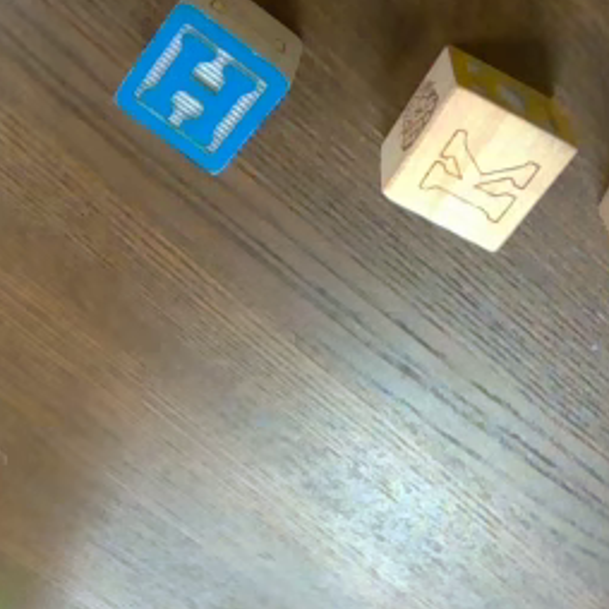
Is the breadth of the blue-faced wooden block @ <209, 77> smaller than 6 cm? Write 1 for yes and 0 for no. 1
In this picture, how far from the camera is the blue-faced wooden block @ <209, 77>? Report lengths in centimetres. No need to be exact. 17 cm
